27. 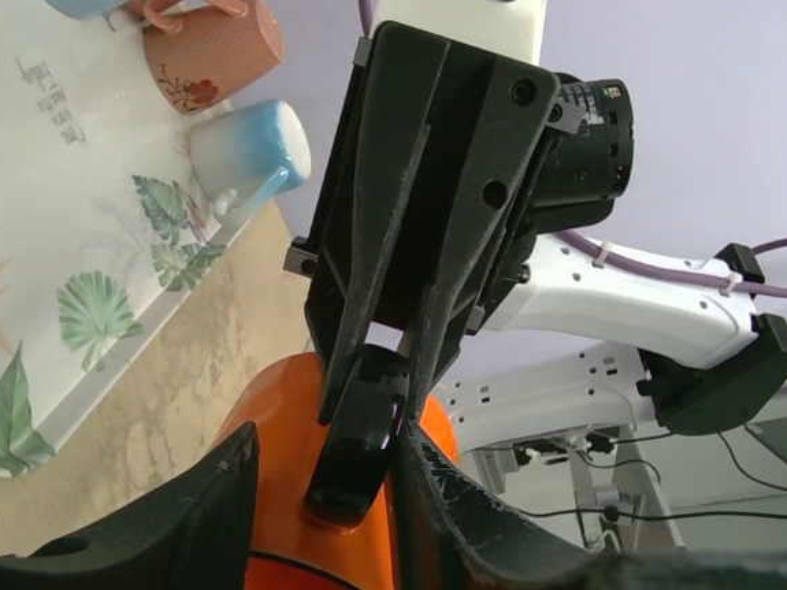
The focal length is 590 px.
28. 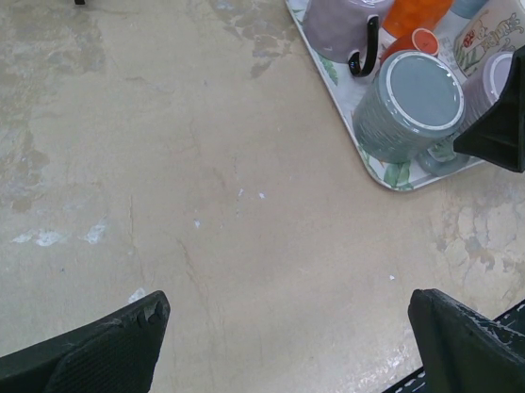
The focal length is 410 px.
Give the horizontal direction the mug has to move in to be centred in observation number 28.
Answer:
left
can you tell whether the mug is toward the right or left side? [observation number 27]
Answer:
left
